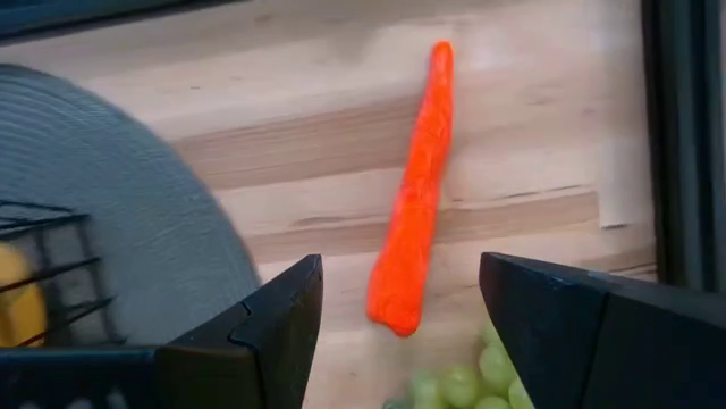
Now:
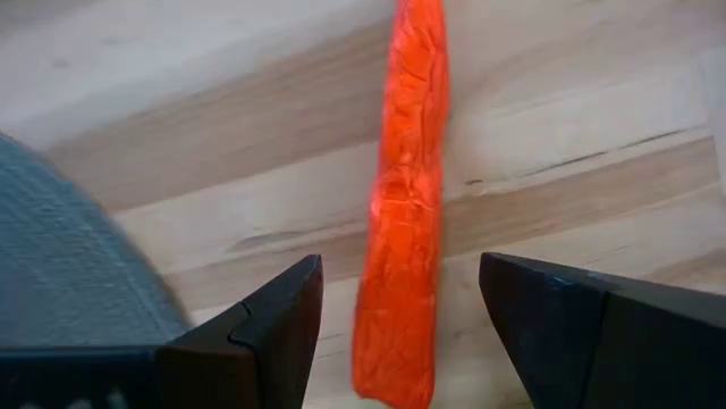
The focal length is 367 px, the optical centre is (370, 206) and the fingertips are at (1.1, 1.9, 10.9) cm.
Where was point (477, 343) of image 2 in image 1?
[448, 302]
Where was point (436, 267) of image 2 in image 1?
[429, 250]
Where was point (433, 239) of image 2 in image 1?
[430, 232]
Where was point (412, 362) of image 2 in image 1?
[409, 304]
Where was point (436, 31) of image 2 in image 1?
[447, 110]
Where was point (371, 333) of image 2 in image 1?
[386, 286]
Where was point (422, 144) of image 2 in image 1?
[430, 174]
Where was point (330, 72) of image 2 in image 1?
[378, 120]
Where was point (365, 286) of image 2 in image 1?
[384, 257]
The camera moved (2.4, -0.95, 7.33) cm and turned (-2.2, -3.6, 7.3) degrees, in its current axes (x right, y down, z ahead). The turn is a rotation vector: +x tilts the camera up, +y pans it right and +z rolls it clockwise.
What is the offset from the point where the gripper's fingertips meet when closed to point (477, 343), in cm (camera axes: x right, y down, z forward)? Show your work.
In image 1: (448, 302)
Lens distortion: small
With the camera's turn undone = (448, 302) rotated by (2.2, 3.6, -7.3) degrees = (482, 276)
Parallax in y = 276 − 343 = -67 px
Pixels from centre = 276 − 206 = 70 px
Depth = (focal length × move down − pixels from centre × move ahead) ÷ parallax = (367 × (-0.95) − 70 × 7.33) ÷ (-67) = (-348.65 − 513.1) ÷ (-67) = -861.75 ÷ (-67) = 12.9 cm
Right of the camera = (x − centre x) × depth ÷ focal length = (477 − 370) × 12.9 ÷ 367 = 3.8 cm
Down from the camera = (y − centre y) × depth ÷ focal length = (343 − 206) × 12.9 ÷ 367 = 4.8 cm
Offset = (right, down, depth) − fingertips = (3.8, 4.8, 12.9) − (1.1, 1.9, 10.9) = (2.7, 2.9, 2.0) cm
Is that point where the fingertips would close? no
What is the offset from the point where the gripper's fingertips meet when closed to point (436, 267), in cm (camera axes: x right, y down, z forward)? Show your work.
In image 1: (429, 250)
Lens distortion: small
With the camera's turn undone = (429, 250) rotated by (2.2, 3.6, -7.3) degrees = (457, 227)
Parallax in y = 227 − 267 = -40 px
Pixels from centre = 227 − 206 = 21 px
Depth = (focal length × move down − pixels from centre × move ahead) ÷ parallax = (367 × (-0.95) − 21 × 7.33) ÷ (-40) = (-348.65 − 153.93) ÷ (-40) = -502.58 ÷ (-40) = 12.6 cm
Right of the camera = (x − centre x) × depth ÷ focal length = (436 − 370) × 12.6 ÷ 367 = 2.3 cm
Down from the camera = (y − centre y) × depth ÷ focal length = (267 − 206) × 12.6 ÷ 367 = 2.1 cm
Offset = (right, down, depth) − fingertips = (2.3, 2.1, 12.6) − (1.1, 1.9, 10.9) = (1.2, 0.2, 1.7) cm
Is that point where the fingertips would close? maybe
